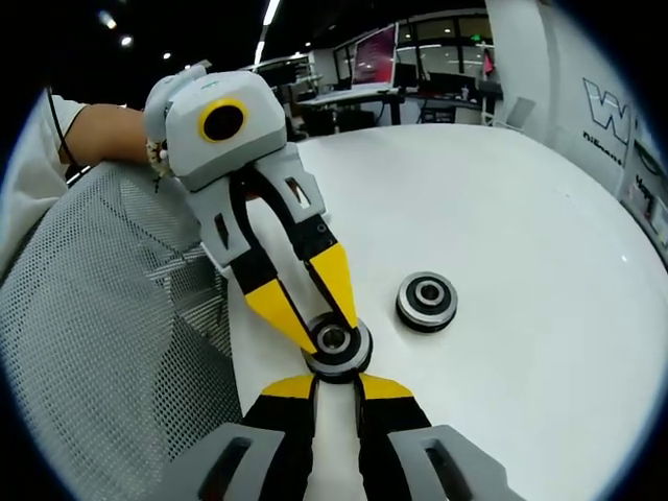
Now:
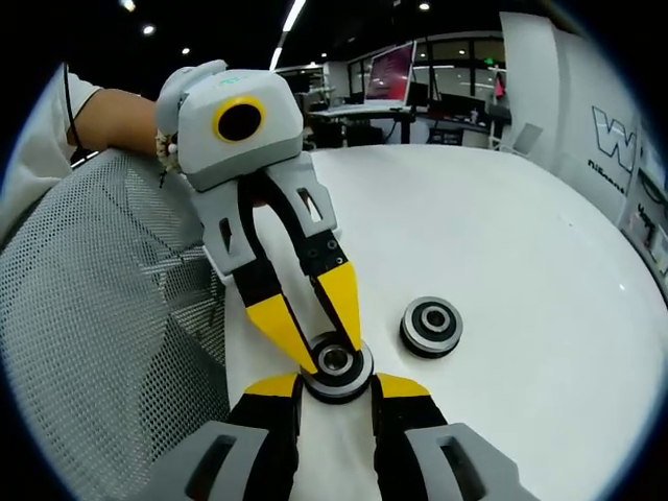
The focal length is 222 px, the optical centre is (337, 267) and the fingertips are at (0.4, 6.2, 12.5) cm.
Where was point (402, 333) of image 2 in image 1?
[398, 308]
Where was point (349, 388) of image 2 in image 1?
[348, 365]
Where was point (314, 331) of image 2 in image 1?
[313, 313]
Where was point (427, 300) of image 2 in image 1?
[421, 275]
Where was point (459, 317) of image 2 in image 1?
[454, 290]
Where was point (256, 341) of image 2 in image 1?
[258, 328]
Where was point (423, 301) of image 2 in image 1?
[417, 276]
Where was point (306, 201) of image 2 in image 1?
[295, 190]
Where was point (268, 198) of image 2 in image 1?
[260, 191]
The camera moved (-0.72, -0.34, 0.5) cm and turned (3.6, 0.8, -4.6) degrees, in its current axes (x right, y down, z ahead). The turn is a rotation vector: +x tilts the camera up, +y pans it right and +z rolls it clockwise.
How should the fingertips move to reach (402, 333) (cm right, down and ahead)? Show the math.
Same point in image 1: (398, 308)
Lens distortion: too large to triangulate
Depth by eye ≈ 13.7 cm
Right of the camera ≈ 4.3 cm
Down from the camera ≈ 4.4 cm
Offset = (right, down, depth) − fingertips = (4.3, 4.4, 13.7) − (0.4, 6.2, 12.5) = (3.9, -1.8, 1.2) cm
Between the fingers? no
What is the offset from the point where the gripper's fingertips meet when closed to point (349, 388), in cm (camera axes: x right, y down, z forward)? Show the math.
Same point in image 1: (348, 365)
Lens distortion: too large to triangulate
Depth by eye ≈ 10.6 cm
Right of the camera ≈ 0.7 cm
Down from the camera ≈ 6.5 cm
Offset = (right, down, depth) − fingertips = (0.7, 6.5, 10.6) − (0.4, 6.2, 12.5) = (0.3, 0.3, -1.9) cm
Between the fingers? yes
